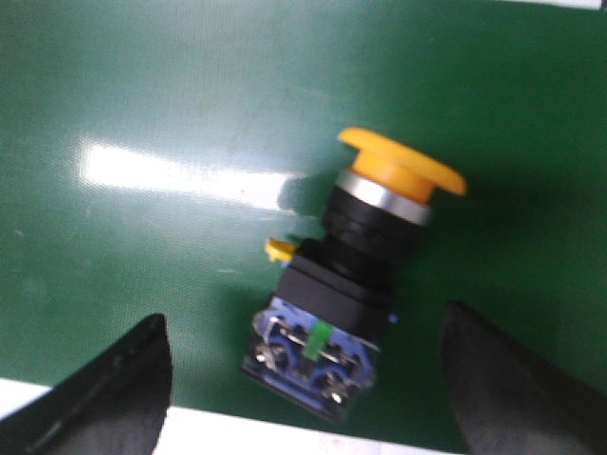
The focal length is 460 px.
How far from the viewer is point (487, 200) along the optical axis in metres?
0.149

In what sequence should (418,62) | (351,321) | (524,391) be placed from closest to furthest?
(524,391)
(351,321)
(418,62)

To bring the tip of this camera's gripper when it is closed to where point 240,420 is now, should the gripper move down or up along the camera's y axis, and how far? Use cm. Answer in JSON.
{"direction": "down", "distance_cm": 3.7}

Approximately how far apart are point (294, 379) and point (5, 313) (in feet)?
0.355

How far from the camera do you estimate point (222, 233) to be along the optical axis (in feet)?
0.510

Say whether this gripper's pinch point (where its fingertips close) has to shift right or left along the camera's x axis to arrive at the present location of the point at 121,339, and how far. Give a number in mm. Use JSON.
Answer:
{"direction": "left", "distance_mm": 39}

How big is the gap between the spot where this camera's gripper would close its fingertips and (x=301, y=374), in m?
0.013

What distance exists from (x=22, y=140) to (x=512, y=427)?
0.544ft

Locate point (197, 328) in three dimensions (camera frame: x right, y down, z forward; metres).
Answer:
(-0.037, 0.038, 0.158)

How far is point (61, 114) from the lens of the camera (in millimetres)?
158

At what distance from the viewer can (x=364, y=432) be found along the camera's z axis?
6.08 inches

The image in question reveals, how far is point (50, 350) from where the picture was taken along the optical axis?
0.162 m

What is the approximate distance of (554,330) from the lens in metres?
0.149

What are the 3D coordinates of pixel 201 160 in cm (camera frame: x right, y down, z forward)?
(-3.5, -1.9, 15.5)

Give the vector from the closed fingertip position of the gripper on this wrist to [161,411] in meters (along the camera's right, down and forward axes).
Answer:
(-0.034, 0.013, -0.010)

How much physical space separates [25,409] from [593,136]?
0.162 m

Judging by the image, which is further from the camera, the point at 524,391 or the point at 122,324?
the point at 122,324

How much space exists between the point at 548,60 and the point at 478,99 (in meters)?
0.024

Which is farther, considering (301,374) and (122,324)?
(122,324)

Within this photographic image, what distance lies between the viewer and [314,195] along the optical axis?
0.153m

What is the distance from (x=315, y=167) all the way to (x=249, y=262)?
0.038 metres

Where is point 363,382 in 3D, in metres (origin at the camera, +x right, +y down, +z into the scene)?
(0.015, 0.044, 0.124)

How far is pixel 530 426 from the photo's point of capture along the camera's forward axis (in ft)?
0.251

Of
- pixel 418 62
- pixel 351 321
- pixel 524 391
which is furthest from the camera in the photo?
pixel 418 62

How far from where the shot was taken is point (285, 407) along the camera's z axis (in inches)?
6.17

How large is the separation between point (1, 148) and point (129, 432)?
118 millimetres
